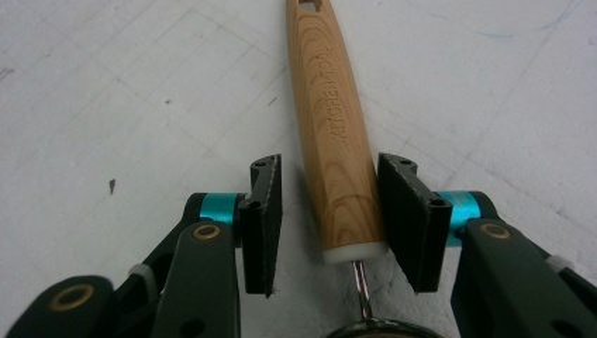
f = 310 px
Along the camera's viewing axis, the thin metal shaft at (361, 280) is 9.6 centimetres out.
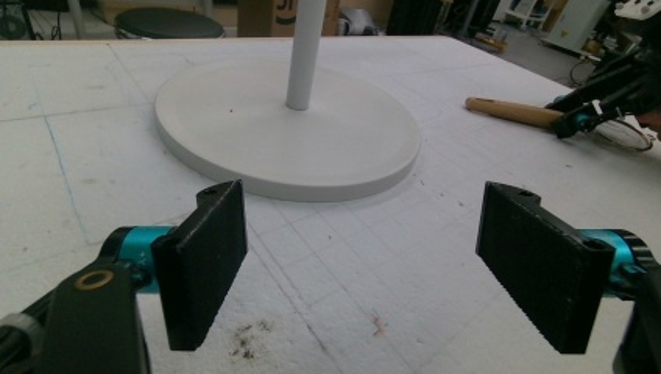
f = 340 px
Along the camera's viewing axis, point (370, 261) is 18.5 centimetres out.
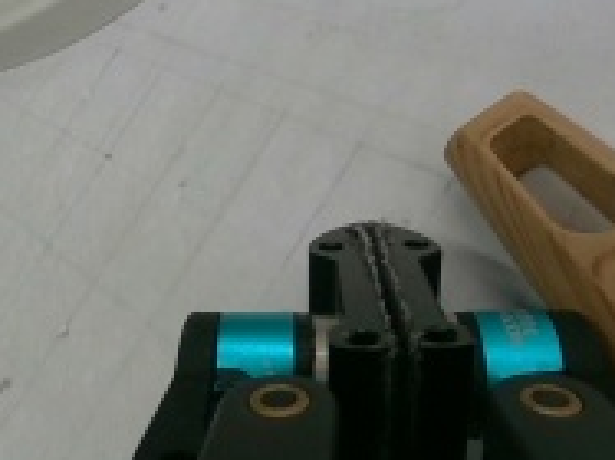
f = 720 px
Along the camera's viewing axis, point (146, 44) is 16.9 centimetres out.
